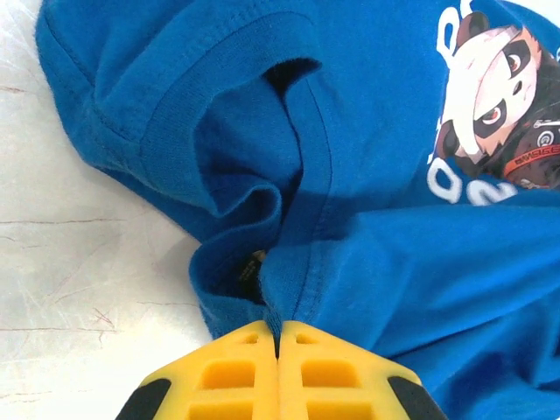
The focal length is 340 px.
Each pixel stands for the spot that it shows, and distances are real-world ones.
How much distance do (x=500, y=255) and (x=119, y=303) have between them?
160 mm

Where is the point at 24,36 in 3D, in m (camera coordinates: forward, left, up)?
(0.125, 0.092, 0.064)

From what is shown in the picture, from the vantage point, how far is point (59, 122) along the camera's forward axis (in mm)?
129

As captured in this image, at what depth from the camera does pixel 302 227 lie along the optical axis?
5.98 inches

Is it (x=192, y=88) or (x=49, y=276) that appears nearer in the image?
(x=192, y=88)

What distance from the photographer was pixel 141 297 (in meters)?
0.140

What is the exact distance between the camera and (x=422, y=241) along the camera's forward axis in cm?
14.6

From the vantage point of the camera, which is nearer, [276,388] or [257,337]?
[276,388]

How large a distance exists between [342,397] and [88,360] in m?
0.112

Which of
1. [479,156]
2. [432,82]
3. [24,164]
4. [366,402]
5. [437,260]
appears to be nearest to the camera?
[366,402]

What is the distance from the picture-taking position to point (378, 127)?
0.165 m

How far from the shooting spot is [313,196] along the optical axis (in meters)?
0.153

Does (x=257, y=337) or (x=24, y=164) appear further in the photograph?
(x=24, y=164)

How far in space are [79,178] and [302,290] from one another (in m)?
0.095

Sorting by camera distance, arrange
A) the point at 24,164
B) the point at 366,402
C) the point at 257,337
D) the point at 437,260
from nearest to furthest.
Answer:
the point at 366,402 < the point at 257,337 < the point at 24,164 < the point at 437,260

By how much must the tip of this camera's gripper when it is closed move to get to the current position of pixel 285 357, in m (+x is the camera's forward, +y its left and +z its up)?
(-0.022, -0.001, 0.005)

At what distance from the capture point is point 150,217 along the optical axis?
0.470 feet

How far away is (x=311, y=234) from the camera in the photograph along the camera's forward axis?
0.500 feet

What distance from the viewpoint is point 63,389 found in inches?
4.91

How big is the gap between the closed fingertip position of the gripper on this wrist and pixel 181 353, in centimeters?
7.2

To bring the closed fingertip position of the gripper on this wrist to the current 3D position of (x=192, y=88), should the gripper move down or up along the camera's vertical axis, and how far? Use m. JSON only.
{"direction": "up", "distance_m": 0.070}

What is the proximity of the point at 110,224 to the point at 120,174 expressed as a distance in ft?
0.066

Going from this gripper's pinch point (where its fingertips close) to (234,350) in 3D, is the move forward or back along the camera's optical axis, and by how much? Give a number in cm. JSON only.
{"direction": "back", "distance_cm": 1.9}

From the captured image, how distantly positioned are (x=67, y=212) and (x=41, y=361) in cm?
5.4

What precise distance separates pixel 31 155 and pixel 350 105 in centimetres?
12.9

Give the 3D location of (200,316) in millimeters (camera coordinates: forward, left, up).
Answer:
(151, 33, -46)

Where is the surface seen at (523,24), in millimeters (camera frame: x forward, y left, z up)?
(206, -150, 113)
